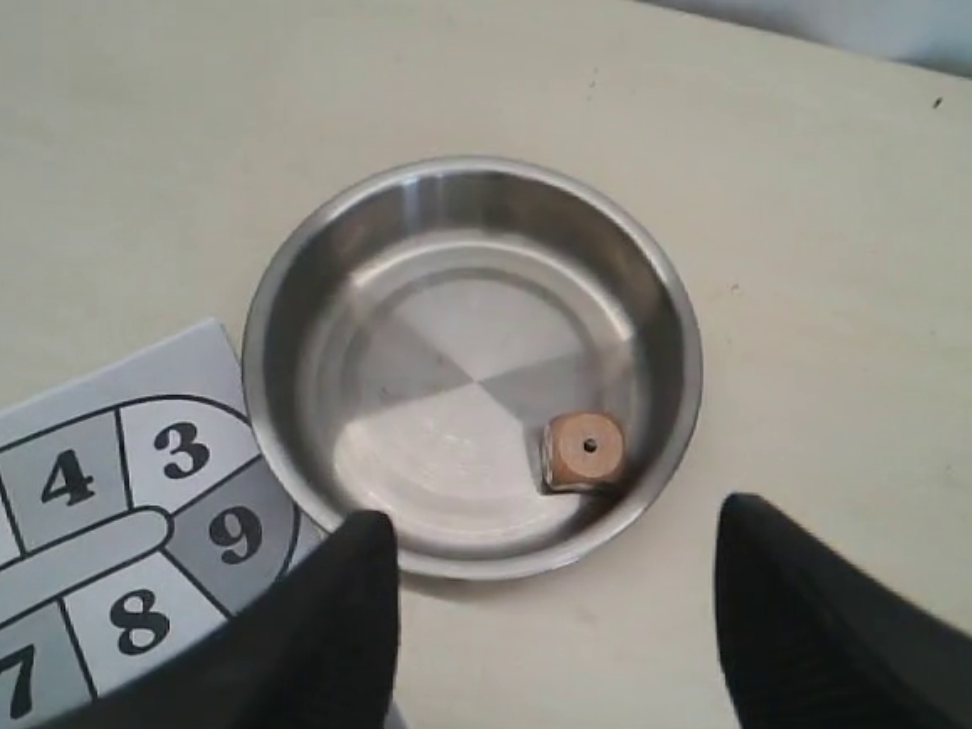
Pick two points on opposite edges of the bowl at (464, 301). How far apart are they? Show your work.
Physical span ≈ 17.9 cm
Opposite edges: (271, 263), (675, 469)
Span in pixels = √((675 - 271)² + (469 - 263)²) = 453 px
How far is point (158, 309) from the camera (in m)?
0.369
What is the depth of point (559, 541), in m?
0.339
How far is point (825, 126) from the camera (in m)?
0.441
